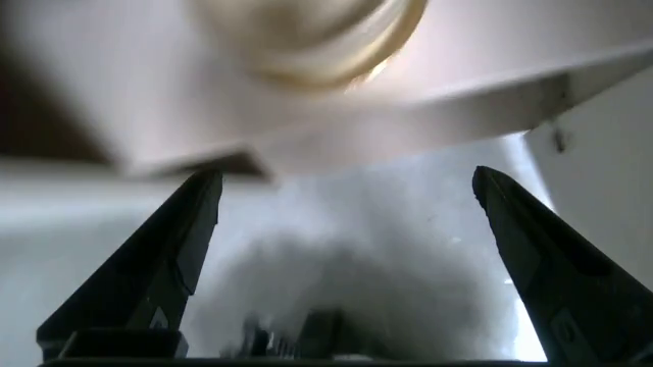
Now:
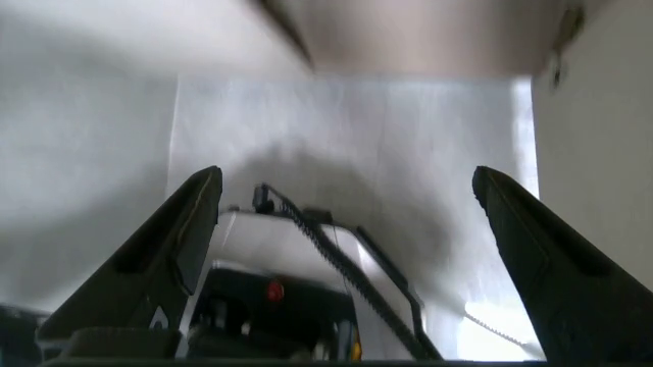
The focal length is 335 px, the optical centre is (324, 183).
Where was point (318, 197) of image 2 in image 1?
[320, 295]
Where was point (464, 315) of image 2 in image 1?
out of view
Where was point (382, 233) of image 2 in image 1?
[403, 319]
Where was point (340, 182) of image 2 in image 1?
[339, 273]
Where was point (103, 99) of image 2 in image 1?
[49, 264]
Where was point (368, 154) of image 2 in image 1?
[360, 234]
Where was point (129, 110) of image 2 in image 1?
[85, 261]
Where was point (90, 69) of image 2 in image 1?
[23, 239]
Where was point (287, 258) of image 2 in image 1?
out of view
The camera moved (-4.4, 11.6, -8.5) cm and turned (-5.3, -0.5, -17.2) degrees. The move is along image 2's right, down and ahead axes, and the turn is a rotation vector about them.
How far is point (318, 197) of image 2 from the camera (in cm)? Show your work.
Same point in image 1: (320, 295)
Lens distortion: small
With the camera's turn undone = (320, 295) rotated by (5.3, 0.5, 17.2) degrees = (295, 256)
Disparity in y = 256 − 197 = 59 px
Pixels from centre = 256 − 183 = 73 px
Depth = (focal length × move down − pixels from centre × move ahead) / disparity = (335 × 11.6 − 73 × (-8.5)) / 59 = (3886 − (-620.5)) / 59 = 4506.5 / 59 = 76.4 cm
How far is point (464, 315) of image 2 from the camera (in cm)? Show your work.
Same point in image 1: out of view, so can't triangulate
Depth ≈ 65.9 cm
